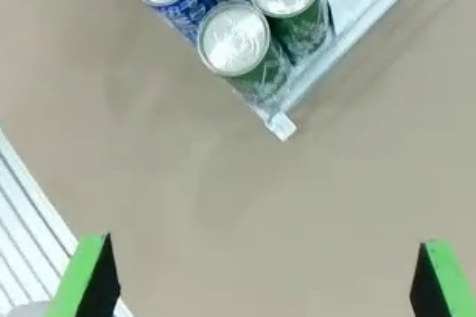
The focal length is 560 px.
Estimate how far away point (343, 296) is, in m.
0.472
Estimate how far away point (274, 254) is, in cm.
49.2
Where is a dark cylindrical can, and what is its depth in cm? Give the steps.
Location: (237, 48)
Opposite edges: (219, 75), (268, 27)
Apparent size = sqrt((268 - 219)**2 + (75 - 27)**2) = 69 px
Real size ~ 4.7 cm
Depth = focal length * real size / apparent size = 560 * 4.7 / 69 = 38.1 cm
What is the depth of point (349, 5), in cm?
51.0
